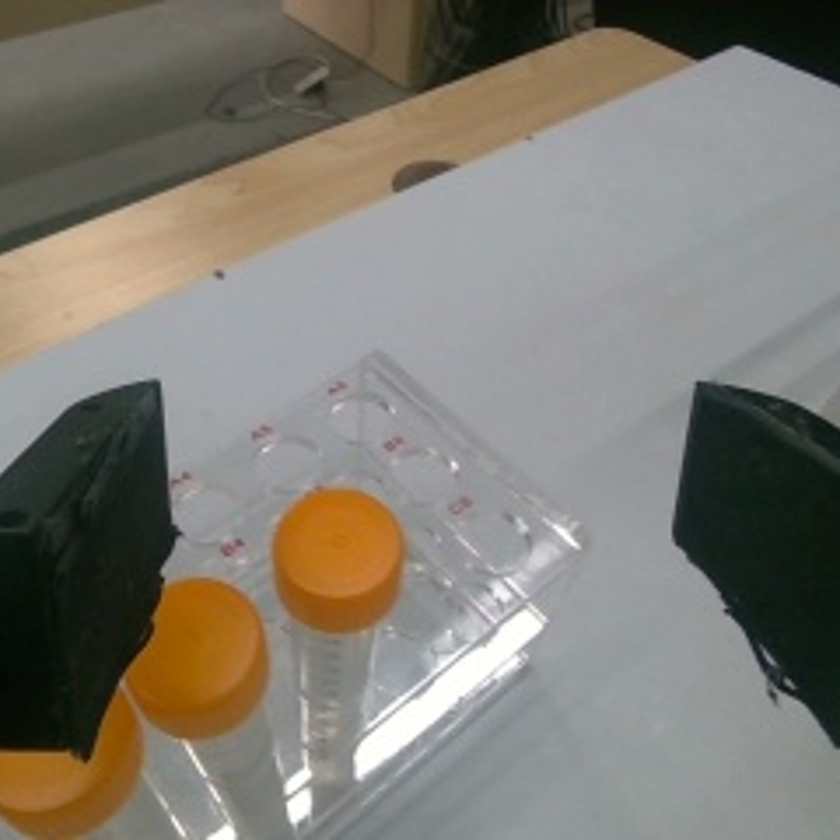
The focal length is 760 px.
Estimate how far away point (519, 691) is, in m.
0.226
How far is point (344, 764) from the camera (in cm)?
17.6
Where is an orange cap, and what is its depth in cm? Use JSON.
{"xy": [337, 533], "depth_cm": 11.9}
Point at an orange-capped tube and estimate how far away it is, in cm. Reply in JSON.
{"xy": [201, 670], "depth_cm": 10.6}
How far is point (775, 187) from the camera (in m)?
0.396
